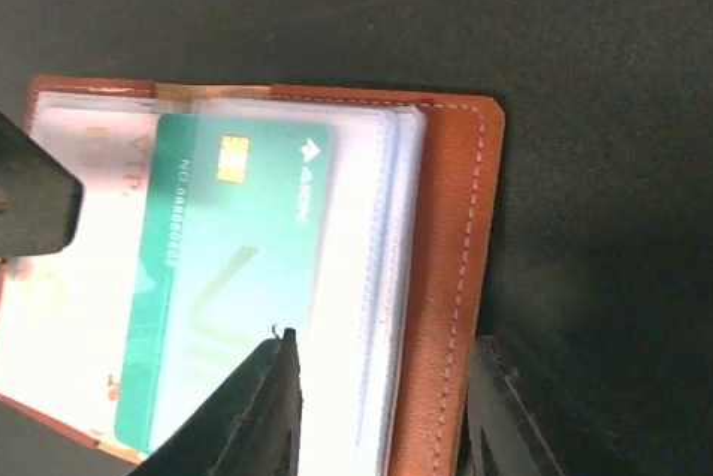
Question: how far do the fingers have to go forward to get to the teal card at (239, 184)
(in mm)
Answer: 55 mm

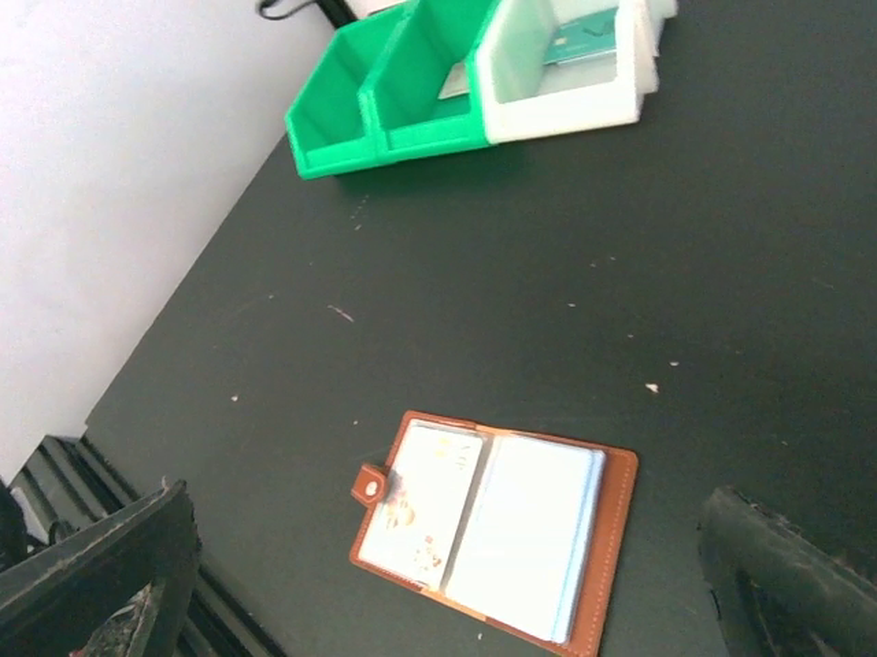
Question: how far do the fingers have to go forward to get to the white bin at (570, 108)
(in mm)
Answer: 355 mm

